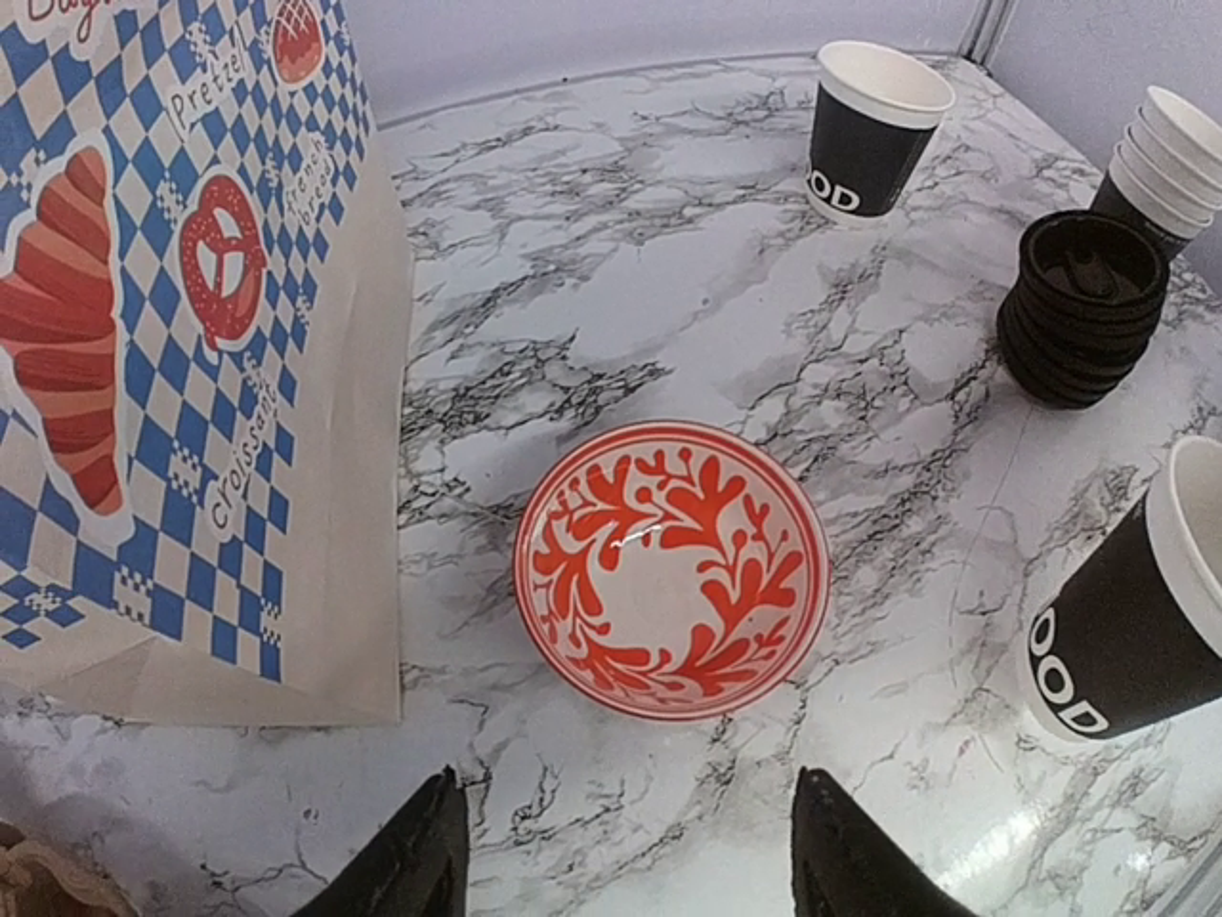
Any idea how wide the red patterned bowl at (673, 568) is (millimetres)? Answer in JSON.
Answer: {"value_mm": 114}
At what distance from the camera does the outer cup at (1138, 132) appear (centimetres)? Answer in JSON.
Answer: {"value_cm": 29.1}
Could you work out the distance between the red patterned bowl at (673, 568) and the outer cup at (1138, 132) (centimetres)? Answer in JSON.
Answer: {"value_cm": 41.6}
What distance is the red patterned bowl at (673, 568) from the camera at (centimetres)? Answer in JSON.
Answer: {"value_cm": 27.2}
